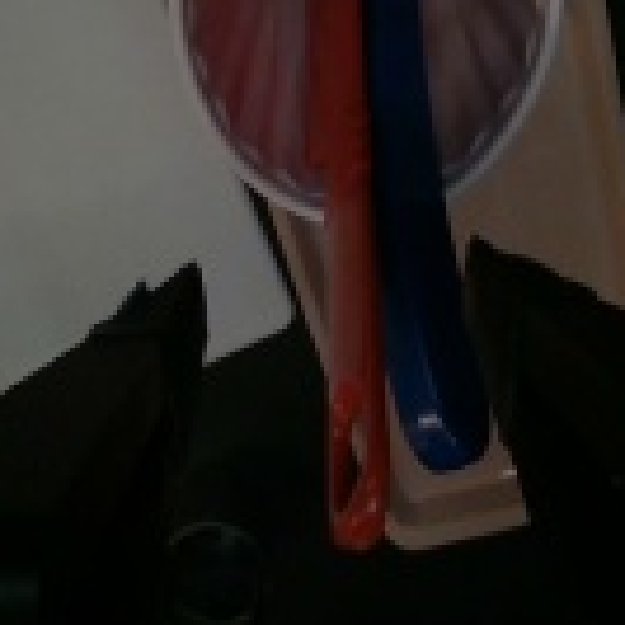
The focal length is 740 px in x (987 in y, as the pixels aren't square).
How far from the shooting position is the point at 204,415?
368mm

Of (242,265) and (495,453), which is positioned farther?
(495,453)

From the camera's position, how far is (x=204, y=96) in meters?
0.200

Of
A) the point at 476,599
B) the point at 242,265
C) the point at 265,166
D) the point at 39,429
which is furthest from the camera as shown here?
the point at 476,599

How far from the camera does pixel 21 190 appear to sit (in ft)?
1.013

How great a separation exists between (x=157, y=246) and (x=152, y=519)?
0.217 metres

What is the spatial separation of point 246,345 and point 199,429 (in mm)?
47

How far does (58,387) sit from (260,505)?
0.305 meters

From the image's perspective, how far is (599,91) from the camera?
11.92 inches

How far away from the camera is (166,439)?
0.122 meters

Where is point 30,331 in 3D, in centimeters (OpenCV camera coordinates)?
(-13.1, 0.6, 34.2)

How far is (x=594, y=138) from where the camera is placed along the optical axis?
31.6 centimetres

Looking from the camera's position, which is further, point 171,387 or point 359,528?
point 359,528

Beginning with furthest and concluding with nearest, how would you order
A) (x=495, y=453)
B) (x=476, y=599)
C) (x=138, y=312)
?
(x=476, y=599) > (x=495, y=453) > (x=138, y=312)

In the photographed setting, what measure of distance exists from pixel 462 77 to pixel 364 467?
119 millimetres

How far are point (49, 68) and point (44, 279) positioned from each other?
7.8 cm

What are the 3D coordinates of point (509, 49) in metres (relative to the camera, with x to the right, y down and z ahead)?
(0.059, -0.059, 0.215)

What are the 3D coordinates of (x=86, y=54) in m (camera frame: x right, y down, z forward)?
(-0.089, -0.076, 0.282)

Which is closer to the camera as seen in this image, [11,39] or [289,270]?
[11,39]

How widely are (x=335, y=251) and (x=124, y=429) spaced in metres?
0.084

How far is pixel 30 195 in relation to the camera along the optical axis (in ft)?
1.017

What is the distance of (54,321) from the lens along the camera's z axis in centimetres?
34.0

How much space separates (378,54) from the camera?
19.4cm
